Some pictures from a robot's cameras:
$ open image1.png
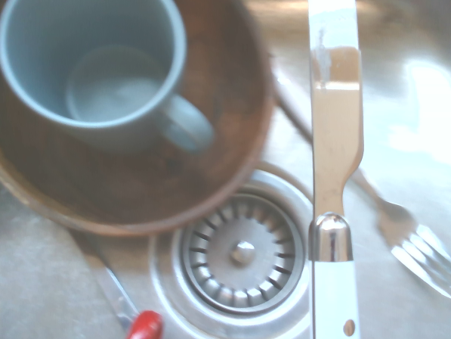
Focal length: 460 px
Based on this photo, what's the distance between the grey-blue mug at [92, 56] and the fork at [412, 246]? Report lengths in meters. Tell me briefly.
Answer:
0.241 metres
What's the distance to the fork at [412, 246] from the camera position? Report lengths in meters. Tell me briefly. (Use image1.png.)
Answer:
0.302 metres, roughly.
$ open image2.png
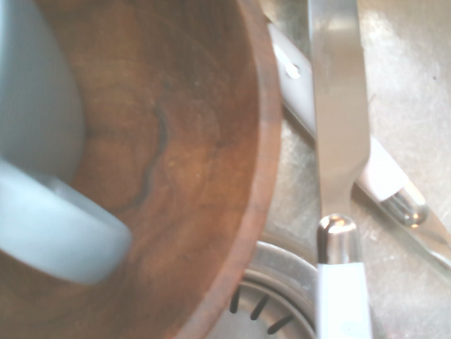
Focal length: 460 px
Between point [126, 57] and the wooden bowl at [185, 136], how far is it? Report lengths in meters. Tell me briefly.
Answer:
Around 0.037 metres.
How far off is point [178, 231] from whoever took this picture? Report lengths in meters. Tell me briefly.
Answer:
Around 0.153 metres.
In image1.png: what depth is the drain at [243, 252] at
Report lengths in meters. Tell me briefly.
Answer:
Depth: 0.296 metres.
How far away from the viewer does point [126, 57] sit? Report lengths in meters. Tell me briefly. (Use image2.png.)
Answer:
Somewhere near 0.169 metres.
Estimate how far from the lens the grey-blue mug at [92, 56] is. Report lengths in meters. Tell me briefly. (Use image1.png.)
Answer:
Depth: 0.294 metres.
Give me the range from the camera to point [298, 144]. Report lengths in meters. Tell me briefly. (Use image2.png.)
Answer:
0.173 metres from the camera.
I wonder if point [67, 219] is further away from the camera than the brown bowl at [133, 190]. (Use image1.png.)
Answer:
no
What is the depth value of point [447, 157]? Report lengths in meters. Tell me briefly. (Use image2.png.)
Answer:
It's roughly 0.164 metres from the lens.
